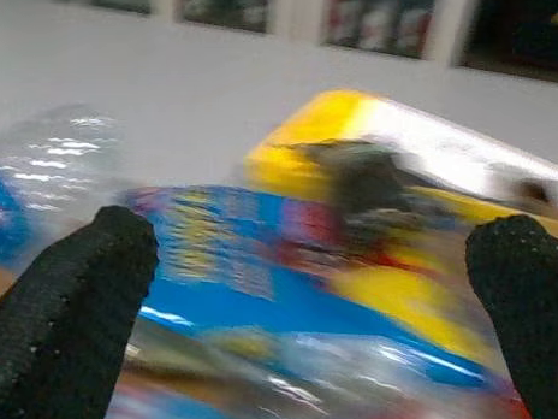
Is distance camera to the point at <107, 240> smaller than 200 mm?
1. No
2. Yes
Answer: 2.
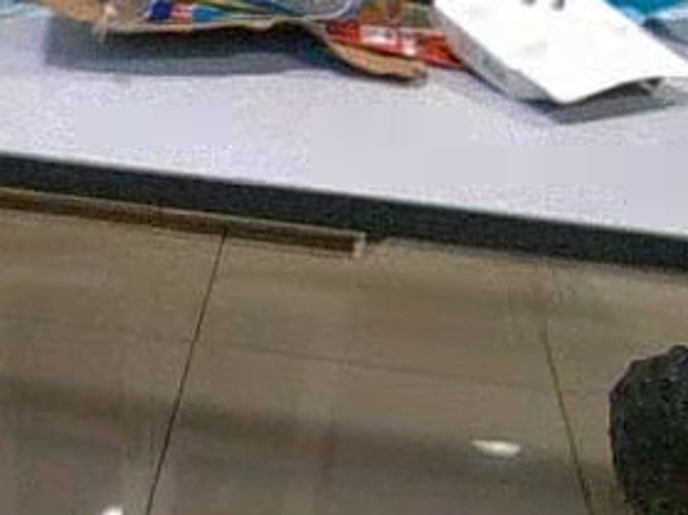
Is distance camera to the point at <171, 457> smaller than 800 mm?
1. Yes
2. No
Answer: 2.
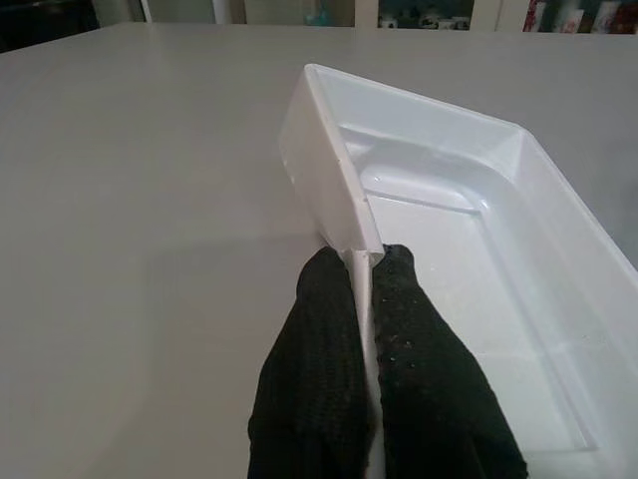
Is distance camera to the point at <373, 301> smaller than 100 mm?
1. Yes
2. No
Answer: 1.
